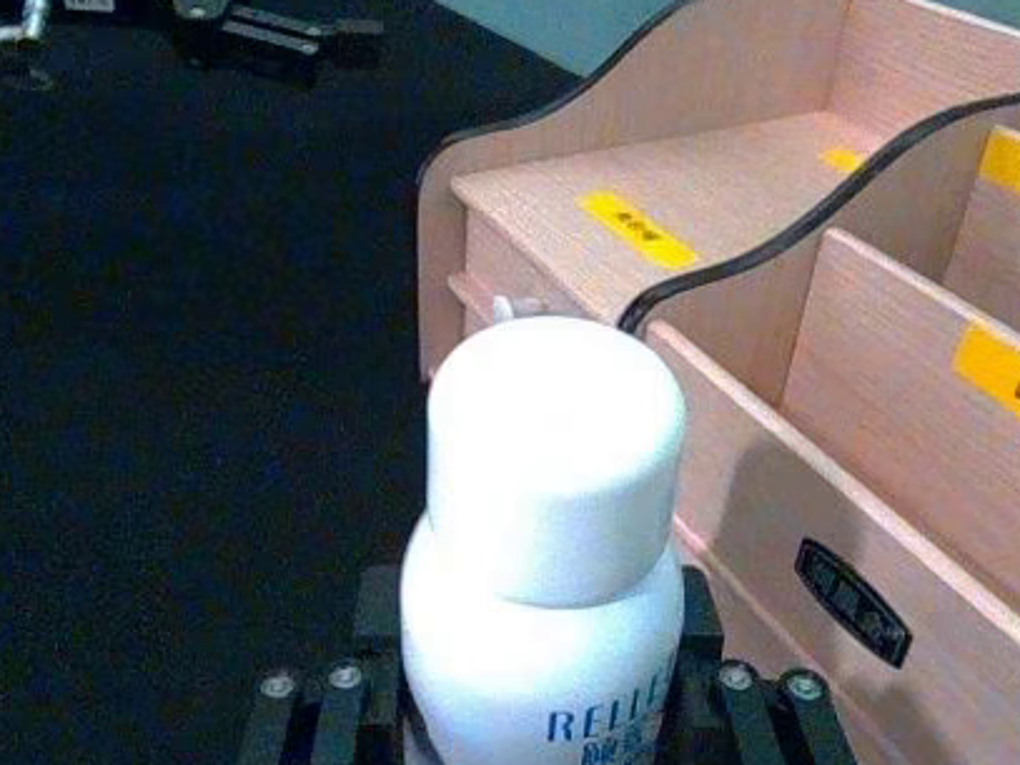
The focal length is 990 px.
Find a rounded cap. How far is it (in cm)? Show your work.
Position in the image: (552, 410)
Opposite edges: (552, 605), (558, 317)
Size in the image = sqrt((558 - 552)^2 + (605 - 317)^2) = 288 px
Actual size ≈ 3.8 cm
Distance from the camera = focal length * actual size / size in the image = 990 * 3.8 / 288 = 13.1 cm
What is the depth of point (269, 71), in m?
0.370
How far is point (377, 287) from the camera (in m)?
0.429
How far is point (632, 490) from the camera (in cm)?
11.8
